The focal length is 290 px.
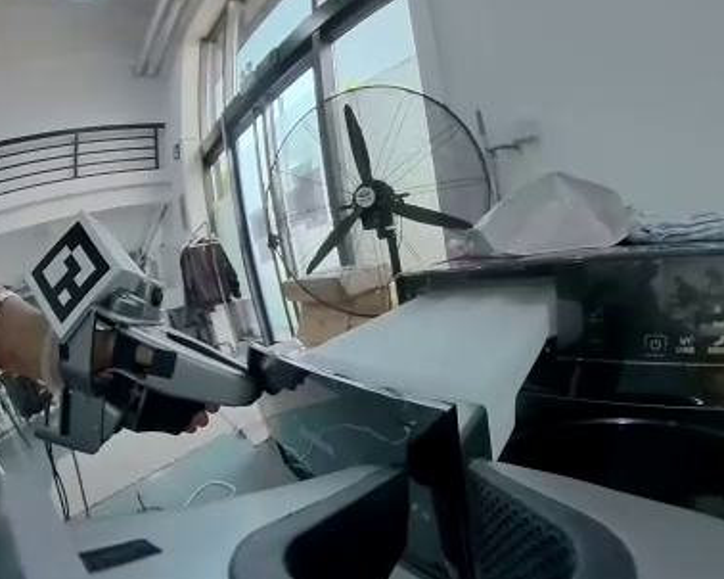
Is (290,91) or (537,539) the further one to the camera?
(290,91)

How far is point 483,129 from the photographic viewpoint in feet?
2.945

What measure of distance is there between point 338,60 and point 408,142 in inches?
47.88

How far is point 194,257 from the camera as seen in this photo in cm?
287.7

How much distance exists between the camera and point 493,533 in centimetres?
7.1

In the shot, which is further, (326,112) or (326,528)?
(326,112)

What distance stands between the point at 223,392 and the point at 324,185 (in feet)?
6.404

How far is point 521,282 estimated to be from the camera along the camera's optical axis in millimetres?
255

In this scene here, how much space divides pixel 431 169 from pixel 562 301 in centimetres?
97.5

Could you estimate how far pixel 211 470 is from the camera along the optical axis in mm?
1339

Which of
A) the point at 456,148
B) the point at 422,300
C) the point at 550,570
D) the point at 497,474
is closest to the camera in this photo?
the point at 550,570

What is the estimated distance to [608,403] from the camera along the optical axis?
0.605ft

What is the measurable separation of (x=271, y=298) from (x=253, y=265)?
39.5 centimetres

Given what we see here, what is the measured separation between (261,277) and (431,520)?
3.038 m

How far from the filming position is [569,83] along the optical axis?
2.171 ft

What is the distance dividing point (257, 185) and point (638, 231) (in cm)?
288.6

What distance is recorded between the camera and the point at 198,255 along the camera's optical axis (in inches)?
114.13

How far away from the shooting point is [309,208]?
2.185 metres

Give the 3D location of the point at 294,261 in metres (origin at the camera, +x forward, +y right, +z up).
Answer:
(2.421, -0.552, 0.225)

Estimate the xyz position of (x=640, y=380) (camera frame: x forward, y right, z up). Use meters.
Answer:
(0.162, 0.230, -0.074)

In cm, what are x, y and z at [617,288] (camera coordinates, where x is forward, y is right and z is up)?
(17.5, 20.2, 0.6)

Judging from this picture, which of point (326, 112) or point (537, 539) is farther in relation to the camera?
point (326, 112)

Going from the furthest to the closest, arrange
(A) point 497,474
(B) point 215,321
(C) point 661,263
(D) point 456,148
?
(B) point 215,321, (D) point 456,148, (C) point 661,263, (A) point 497,474
